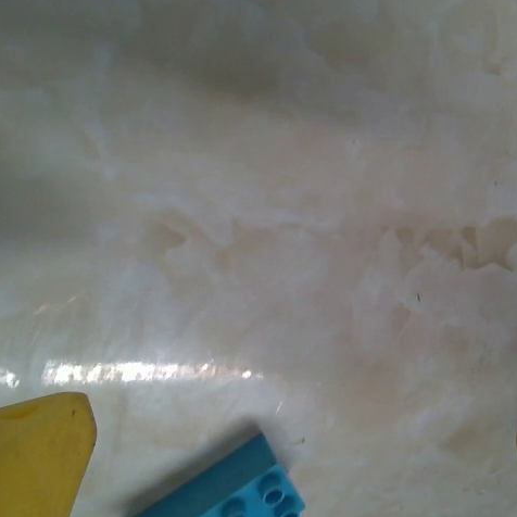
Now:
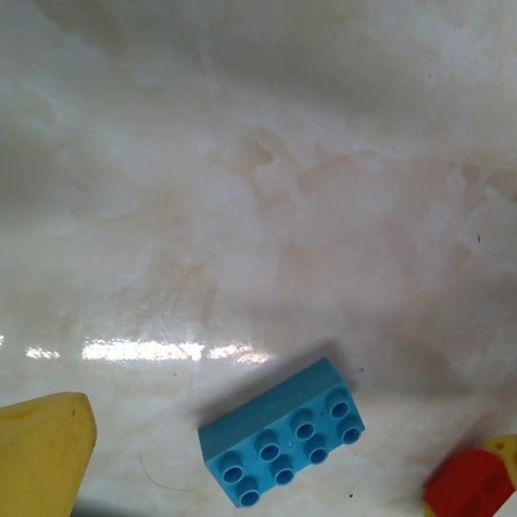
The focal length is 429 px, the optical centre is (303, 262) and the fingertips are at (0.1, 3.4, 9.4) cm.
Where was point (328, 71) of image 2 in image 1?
[239, 147]
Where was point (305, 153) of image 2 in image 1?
[221, 231]
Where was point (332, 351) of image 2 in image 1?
[268, 426]
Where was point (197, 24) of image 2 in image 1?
[85, 111]
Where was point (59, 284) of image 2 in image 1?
out of view
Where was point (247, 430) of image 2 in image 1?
out of view
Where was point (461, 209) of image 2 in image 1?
[397, 270]
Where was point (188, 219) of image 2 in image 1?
[91, 312]
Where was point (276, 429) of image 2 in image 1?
out of view
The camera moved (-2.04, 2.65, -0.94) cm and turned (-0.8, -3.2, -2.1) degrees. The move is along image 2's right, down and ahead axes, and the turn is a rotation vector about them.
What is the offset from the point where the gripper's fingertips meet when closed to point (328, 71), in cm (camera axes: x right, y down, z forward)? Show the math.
Match in image 1: (239, 147)
Lens distortion: small
Corrected for the turn = (239, 147) rotated by (0.8, 3.2, 2.1) degrees = (267, 139)
Parallax in y = 139 - 71 = 68 px
Pixels from centre = 139 - 262 = -123 px
Depth = (focal length * move down - pixels from centre * move ahead) / parallax = (429 * 2.65 - (-123) * (-0.94)) / 68 = (1136.85 - 115.62) / 68 = 1021.23 / 68 = 15.0 cm
Right of the camera = (x - centre x) * depth / focal length = (328 - 303) * 15.0 / 429 = 0.9 cm
Down from the camera = (y - centre y) * depth / focal length = (71 - 262) * 15.0 / 429 = -6.7 cm
Offset = (right, down, depth) - fingertips = (0.9, -6.7, 15.0) - (0.1, 3.4, 9.4) = (0.8, -10.1, 5.6) cm
Between the fingers? no
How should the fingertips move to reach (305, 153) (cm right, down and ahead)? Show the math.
Match in image 1: (221, 231)
Lens distortion: small
Corrected for the turn = (221, 231) rotated by (0.8, 3.2, 2.1) degrees = (247, 223)
Parallax in y = 223 - 153 = 70 px
Pixels from centre = 223 - 262 = -39 px
Depth = (focal length * move down - pixels from centre * move ahead) / parallax = (429 * 2.65 - (-39) * (-0.94)) / 70 = (1136.85 - 36.66) / 70 = 1100.19 / 70 = 15.7 cm
Right of the camera = (x - centre x) * depth / focal length = (305 - 303) * 15.7 / 429 = 0.1 cm
Down from the camera = (y - centre y) * depth / focal length = (153 - 262) * 15.7 / 429 = -4.0 cm
Offset = (right, down, depth) - fingertips = (0.1, -4.0, 15.7) - (0.1, 3.4, 9.4) = (0.0, -7.4, 6.3) cm
Between the fingers? no
